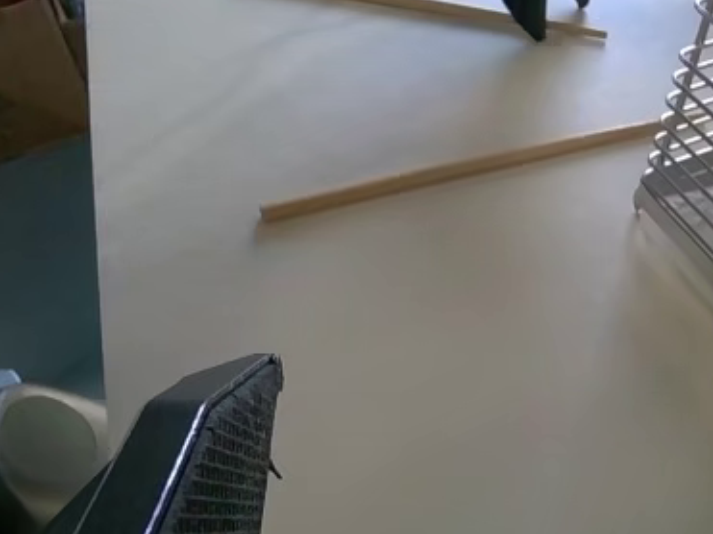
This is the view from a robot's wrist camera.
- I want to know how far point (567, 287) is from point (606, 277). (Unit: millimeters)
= 19
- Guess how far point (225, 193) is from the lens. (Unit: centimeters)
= 37.3
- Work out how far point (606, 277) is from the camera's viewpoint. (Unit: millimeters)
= 332
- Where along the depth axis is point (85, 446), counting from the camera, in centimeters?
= 45.3
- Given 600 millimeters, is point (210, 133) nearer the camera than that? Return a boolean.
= true
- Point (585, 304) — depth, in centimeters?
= 32.2
